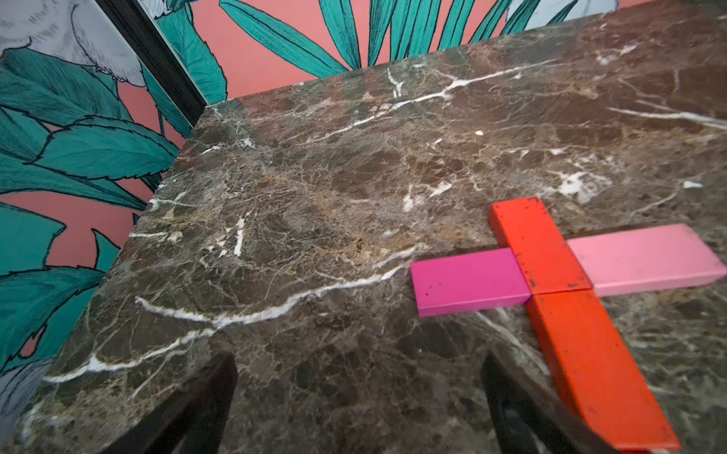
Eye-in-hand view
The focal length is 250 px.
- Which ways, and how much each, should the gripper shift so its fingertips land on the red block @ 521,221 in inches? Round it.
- Right: 4 inches / up: 1 inch / forward: 3 inches.
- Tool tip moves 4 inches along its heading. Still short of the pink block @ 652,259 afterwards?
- No.
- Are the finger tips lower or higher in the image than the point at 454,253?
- In the image, the finger tips appear lower than the point at 454,253.
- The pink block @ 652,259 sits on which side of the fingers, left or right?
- Right.
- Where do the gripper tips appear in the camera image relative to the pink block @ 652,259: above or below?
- In the camera image, the gripper tips are below the pink block @ 652,259.
